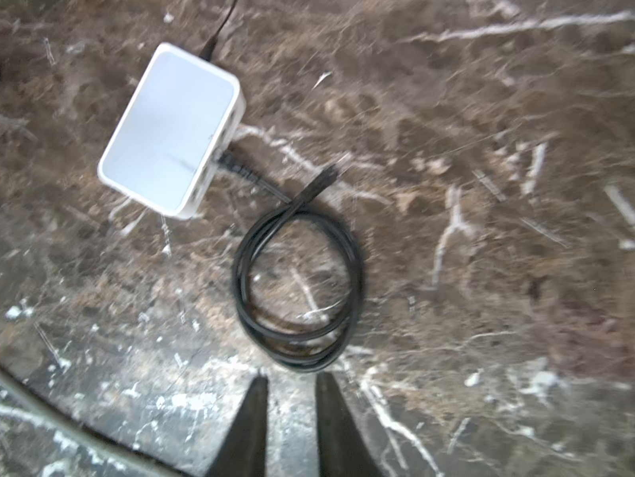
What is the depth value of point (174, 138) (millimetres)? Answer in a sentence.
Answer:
The distance between the lens and point (174, 138) is 183 millimetres.
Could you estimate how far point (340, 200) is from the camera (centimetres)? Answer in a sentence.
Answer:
In camera coordinates, point (340, 200) has a depth of 20.6 centimetres.
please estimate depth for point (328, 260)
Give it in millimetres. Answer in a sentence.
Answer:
Point (328, 260) has a depth from the camera of 203 millimetres.
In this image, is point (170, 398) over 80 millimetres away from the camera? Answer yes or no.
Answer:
yes
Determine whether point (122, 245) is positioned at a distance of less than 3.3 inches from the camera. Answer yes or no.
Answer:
no
